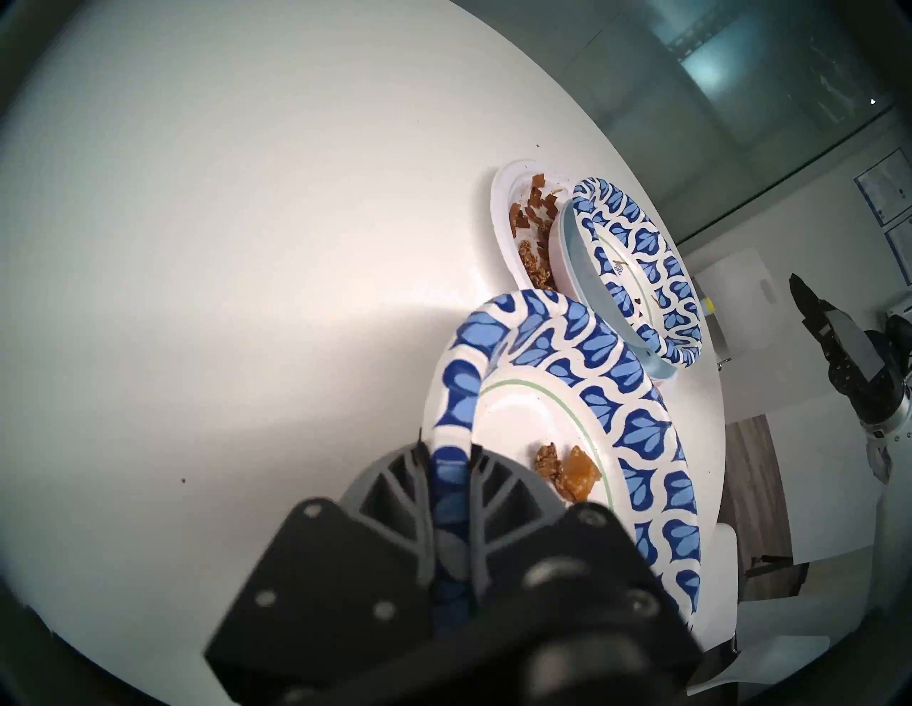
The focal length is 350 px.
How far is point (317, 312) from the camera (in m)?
0.165
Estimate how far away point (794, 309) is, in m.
1.321
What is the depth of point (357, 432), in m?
0.155
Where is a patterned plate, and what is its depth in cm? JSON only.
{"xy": [641, 273], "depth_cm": 35.1}
